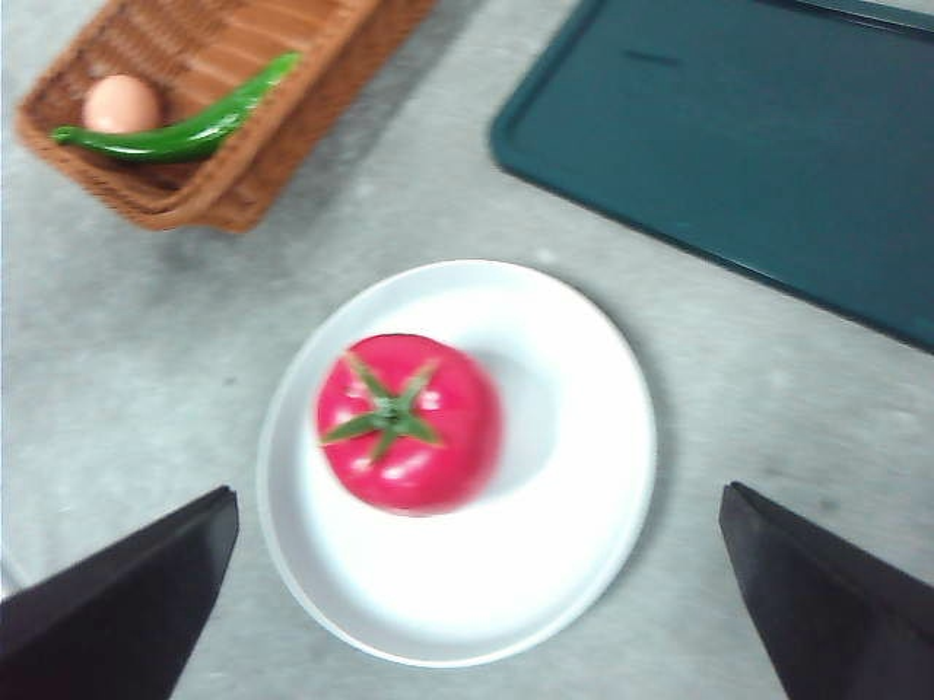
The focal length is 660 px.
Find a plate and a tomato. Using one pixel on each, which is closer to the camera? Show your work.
Plate: pixel (583, 481), depth ≈ 28.8 cm
Tomato: pixel (409, 423), depth ≈ 25.4 cm
Comparison: 25.4 < 28.8
Answer: tomato
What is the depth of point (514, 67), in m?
0.40
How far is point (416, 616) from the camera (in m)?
0.29
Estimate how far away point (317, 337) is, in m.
0.34
